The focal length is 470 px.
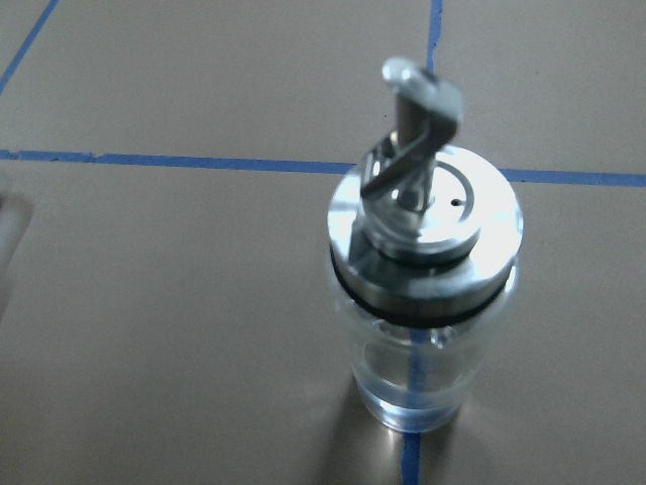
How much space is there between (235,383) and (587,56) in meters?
0.359

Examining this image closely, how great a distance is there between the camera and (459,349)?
0.147m

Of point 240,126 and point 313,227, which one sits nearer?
point 313,227

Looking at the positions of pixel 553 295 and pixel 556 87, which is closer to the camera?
pixel 553 295

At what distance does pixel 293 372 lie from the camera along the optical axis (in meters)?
0.273

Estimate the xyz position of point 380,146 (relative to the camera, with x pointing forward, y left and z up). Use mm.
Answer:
(111, -13, 23)

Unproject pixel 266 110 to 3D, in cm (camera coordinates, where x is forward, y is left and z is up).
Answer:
(37.9, 4.6, 10.6)

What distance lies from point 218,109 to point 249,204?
0.336ft

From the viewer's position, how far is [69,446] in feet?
0.875

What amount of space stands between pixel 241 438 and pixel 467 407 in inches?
4.92

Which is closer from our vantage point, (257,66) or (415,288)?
(415,288)

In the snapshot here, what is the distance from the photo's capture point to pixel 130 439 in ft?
0.869

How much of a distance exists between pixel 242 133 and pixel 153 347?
17.5cm

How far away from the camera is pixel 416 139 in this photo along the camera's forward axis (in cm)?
9.6

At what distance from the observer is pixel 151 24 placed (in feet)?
1.483

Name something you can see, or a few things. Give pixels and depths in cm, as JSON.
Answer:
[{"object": "bottle", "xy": [423, 274], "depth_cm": 11.5}]

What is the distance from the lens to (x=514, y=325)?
0.891ft

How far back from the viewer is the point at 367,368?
17.6 centimetres
